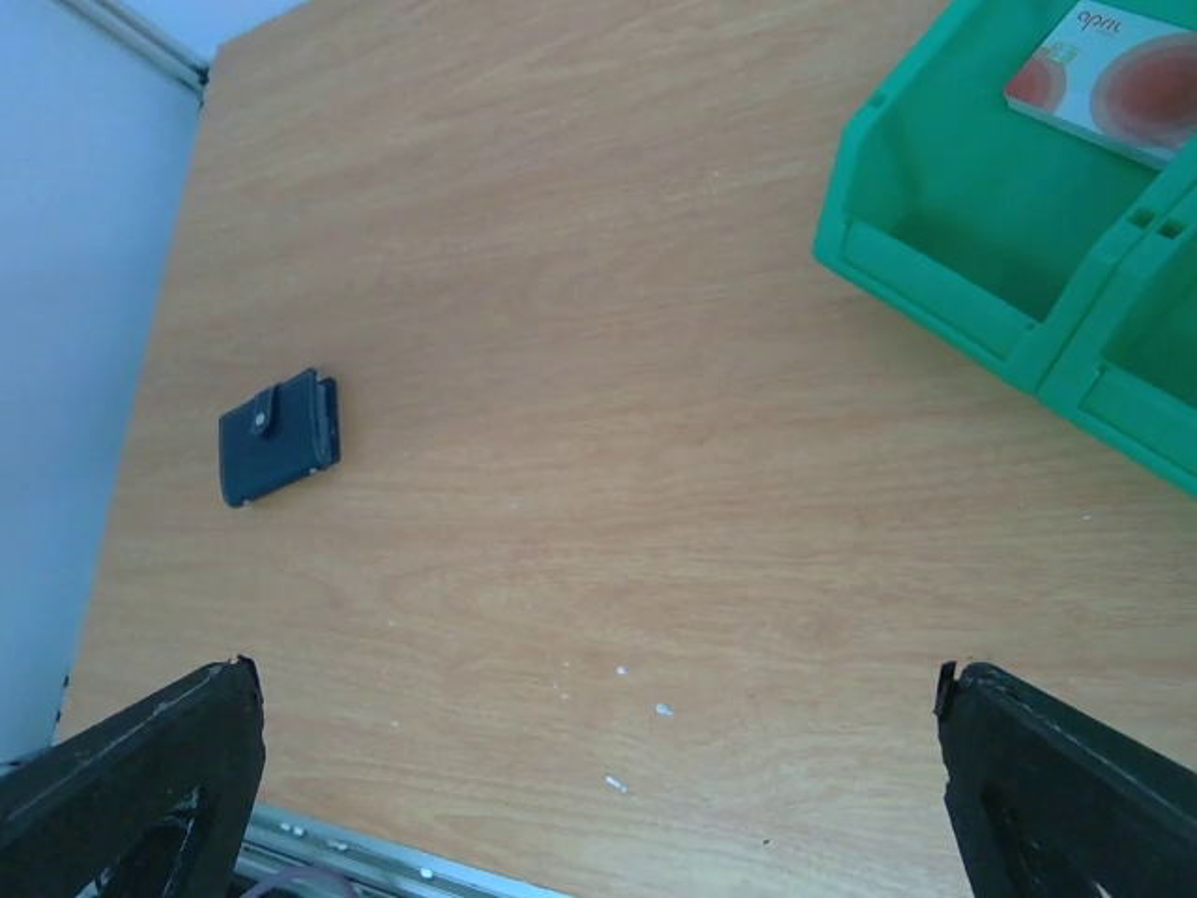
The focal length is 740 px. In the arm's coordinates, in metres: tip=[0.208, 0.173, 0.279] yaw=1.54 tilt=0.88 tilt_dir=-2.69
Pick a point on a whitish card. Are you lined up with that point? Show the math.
Whitish card: pixel (1104, 77)
Going straight down, the gripper lands at: (904, 682)
Error right in the picture ≈ 0.114 m
Error up in the picture ≈ 0.257 m
Picture right, in the arm's axes = (cos(yaw), sin(yaw)) = (cos(1.54), sin(1.54)) = (0.031, 1.000)
Picture up, in the arm's axes = (-sin(yaw), cos(yaw)) = (-1.000, 0.031)
Move = error right * picture right + error up * picture up = 0.114 * (0.031, 1.000) + 0.257 * (-1.000, 0.031) = (-0.253, 0.122) m
New position = tip + move = (0.208, 0.173) + (-0.253, 0.122) = (-0.045, 0.295) m
Length of the move = sqrt((-0.253)^2 + 0.122^2) = 0.281 m
Lined up (within 0.02 m)? 0.281 >= 0.02, so no
